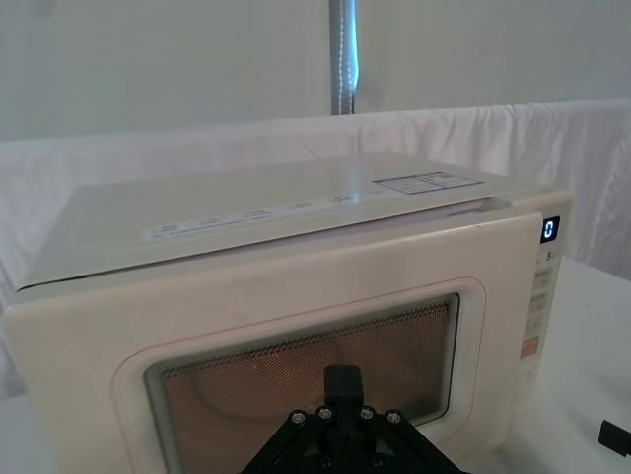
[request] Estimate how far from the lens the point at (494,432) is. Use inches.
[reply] Around 14.9 in.
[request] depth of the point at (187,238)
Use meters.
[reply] 0.265 m.
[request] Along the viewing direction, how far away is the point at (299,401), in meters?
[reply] It's roughly 0.284 m from the lens.
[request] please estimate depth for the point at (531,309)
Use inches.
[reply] 15.2 in from the camera.
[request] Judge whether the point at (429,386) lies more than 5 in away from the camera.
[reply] Yes
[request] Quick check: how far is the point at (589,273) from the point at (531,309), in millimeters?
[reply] Around 484 mm, point to point.
